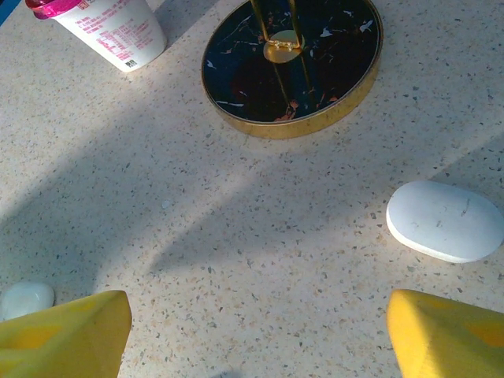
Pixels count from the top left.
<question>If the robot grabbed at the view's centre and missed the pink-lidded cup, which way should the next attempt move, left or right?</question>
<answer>Left</answer>
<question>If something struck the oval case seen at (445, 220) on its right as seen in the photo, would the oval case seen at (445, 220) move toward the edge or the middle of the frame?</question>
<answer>The middle</answer>
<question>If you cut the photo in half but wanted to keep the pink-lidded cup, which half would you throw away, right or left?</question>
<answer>Right</answer>
